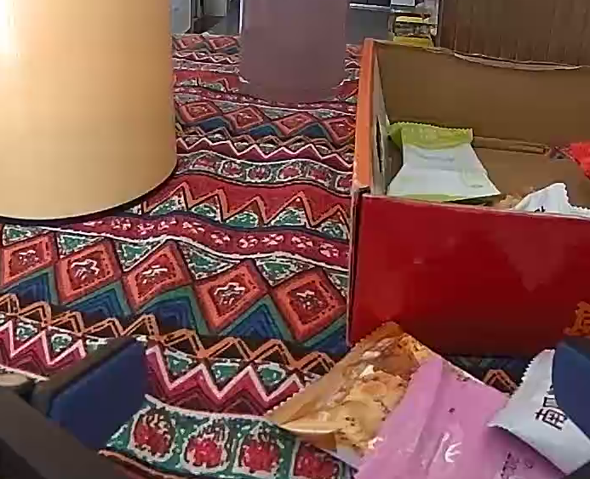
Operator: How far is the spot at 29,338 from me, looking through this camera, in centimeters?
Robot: 24 cm
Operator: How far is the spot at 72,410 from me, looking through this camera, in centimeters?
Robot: 10 cm
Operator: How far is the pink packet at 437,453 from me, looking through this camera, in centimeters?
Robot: 17 cm
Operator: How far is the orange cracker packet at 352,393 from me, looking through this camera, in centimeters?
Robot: 20 cm
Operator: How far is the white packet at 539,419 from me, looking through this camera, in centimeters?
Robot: 16 cm
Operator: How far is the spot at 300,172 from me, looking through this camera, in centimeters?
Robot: 37 cm
